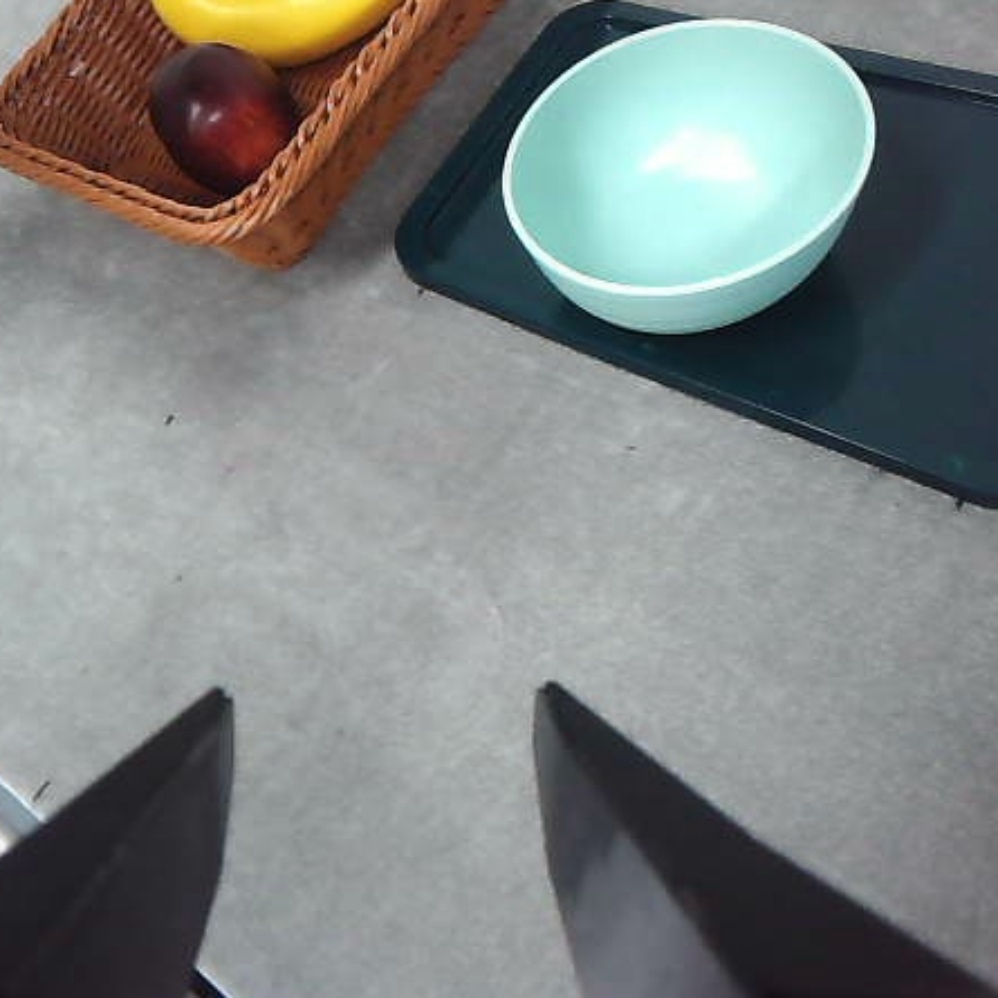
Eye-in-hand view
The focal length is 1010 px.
The physical width of the bowl seen at (691, 167) comes out to 12.1 cm.
A straight line from the bowl seen at (691, 167) to the plum seen at (223, 119) would be 19.6 cm long.
